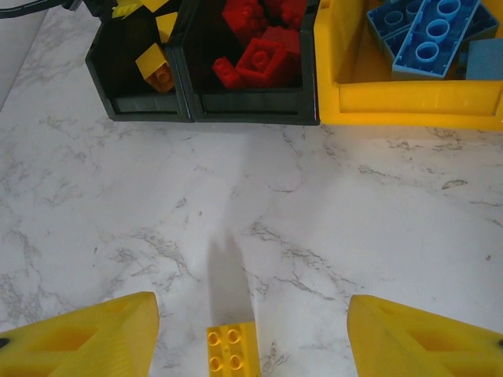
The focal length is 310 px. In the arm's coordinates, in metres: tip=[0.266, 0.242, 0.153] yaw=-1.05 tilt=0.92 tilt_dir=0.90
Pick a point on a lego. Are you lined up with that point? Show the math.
Lego: at (232, 356)
Where the gripper would land if lowered vertically: (342, 316)
Gap right in the picture ≈ -0.072 m
Gap up in the picture ≈ -0.025 m
Picture right, in the arm's axes = (cos(yaw), sin(yaw)) = (cos(-1.05), sin(-1.05)) = (0.498, -0.867)
Picture up, in the arm's axes = (-sin(yaw), cos(yaw)) = (0.867, 0.498)
Move = gap right × picture right + gap up × picture up = -0.072 × (0.498, -0.867) + (-0.025) × (0.867, 0.498) = (-0.058, 0.050) m
New position = tip + move = (0.266, 0.242) + (-0.058, 0.050) = (0.208, 0.292) m
Length of the move = √((-0.058)² + 0.050²) = 0.077 m
Lined up (within 0.02 m)? 0.077 ≥ 0.02, so no
